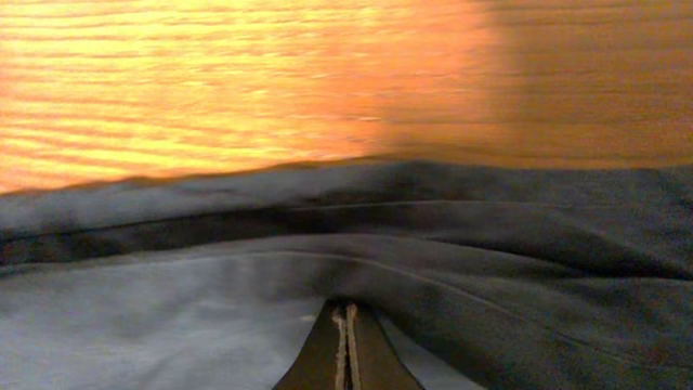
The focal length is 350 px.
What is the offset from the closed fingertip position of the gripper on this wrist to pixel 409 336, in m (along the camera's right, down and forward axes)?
(0.022, 0.013, 0.022)

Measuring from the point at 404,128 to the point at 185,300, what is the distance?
0.10 metres

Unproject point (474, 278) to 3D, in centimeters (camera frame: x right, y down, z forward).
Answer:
(4.3, 2.8, 11.4)

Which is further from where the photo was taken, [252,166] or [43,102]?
[43,102]

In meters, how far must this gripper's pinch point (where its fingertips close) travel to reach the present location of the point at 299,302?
0.03

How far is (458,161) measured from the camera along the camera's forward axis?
4.64 inches

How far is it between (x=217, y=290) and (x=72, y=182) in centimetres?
8.0

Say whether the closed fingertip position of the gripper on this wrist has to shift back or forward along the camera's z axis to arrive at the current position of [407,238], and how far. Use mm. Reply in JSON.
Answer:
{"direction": "forward", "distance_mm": 26}

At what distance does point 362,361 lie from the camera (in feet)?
0.20

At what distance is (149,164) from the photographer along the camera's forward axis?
140mm

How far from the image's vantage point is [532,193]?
113mm

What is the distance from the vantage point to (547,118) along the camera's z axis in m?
0.11

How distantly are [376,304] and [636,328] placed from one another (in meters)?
0.08

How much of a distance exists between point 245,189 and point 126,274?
0.197ft

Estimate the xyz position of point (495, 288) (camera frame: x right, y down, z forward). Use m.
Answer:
(0.049, 0.031, 0.113)

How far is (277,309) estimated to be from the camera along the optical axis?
0.412 ft

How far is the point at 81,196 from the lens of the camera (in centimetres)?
14.3

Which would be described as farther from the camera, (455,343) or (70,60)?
(70,60)

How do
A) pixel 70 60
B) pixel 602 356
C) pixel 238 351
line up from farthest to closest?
pixel 70 60 → pixel 238 351 → pixel 602 356

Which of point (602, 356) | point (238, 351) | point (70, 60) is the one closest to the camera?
point (602, 356)

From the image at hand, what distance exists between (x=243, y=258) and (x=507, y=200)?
0.09 m

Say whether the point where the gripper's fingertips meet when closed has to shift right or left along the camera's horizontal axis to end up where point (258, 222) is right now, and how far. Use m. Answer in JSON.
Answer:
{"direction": "left", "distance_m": 0.031}

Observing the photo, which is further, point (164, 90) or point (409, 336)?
point (164, 90)

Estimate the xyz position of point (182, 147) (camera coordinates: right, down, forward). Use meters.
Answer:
(-0.063, -0.018, 0.138)

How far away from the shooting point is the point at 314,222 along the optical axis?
0.417 ft

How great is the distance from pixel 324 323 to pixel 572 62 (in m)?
0.11

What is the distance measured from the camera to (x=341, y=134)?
12.6 cm
